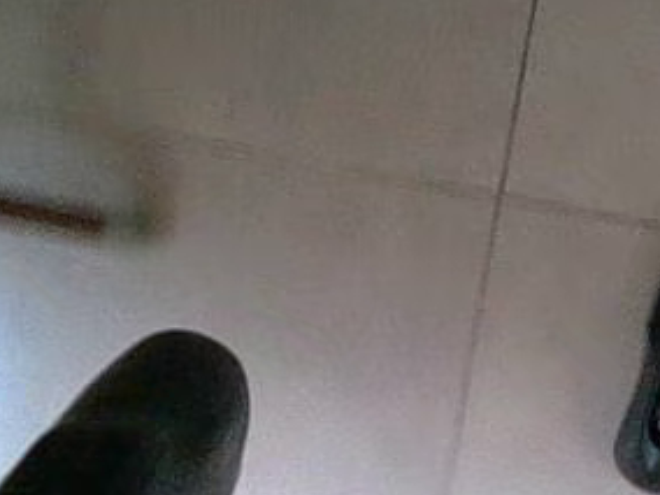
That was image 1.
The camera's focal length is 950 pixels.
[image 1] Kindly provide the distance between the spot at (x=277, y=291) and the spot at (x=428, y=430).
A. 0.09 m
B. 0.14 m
B
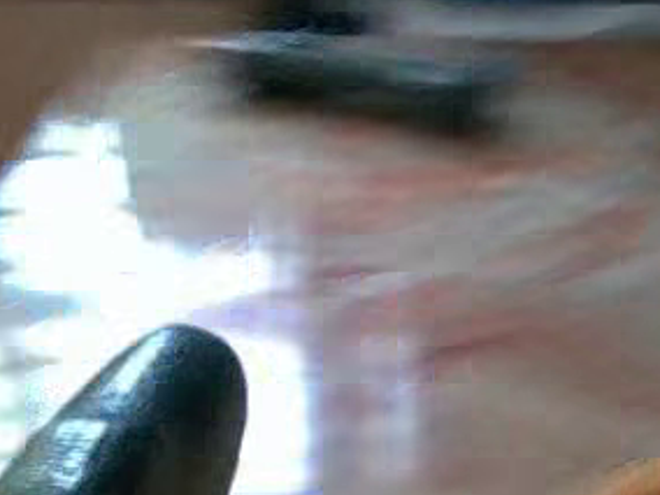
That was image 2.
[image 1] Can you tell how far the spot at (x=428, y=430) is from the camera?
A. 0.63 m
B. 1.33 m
A
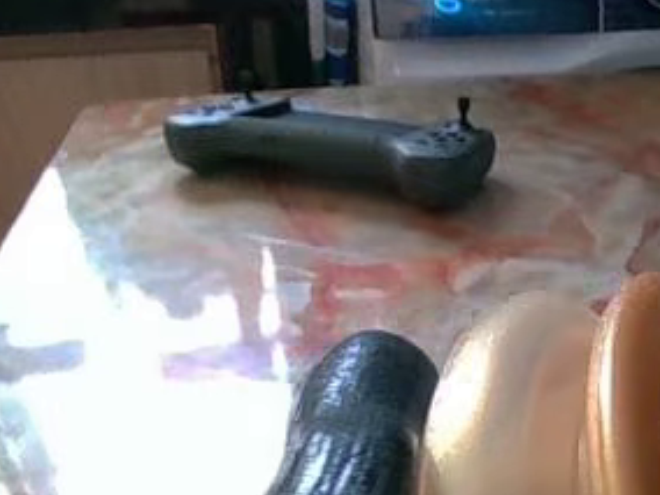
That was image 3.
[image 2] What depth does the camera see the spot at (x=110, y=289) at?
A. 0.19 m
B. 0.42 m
B
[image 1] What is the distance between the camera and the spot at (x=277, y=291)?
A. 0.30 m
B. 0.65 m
B
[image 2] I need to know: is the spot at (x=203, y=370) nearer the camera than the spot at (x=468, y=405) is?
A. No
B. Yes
B
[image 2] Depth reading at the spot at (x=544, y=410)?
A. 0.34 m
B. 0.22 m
A
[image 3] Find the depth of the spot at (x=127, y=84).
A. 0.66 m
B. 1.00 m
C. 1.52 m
B
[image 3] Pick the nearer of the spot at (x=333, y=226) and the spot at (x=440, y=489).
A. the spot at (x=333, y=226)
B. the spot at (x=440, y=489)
B
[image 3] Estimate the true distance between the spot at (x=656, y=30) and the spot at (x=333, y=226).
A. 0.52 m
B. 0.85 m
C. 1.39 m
A
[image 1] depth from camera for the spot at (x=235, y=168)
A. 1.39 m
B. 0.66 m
B
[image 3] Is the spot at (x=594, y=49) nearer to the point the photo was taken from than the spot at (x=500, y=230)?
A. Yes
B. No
B
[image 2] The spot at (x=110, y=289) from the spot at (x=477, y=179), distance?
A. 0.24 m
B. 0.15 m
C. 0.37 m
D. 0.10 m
A
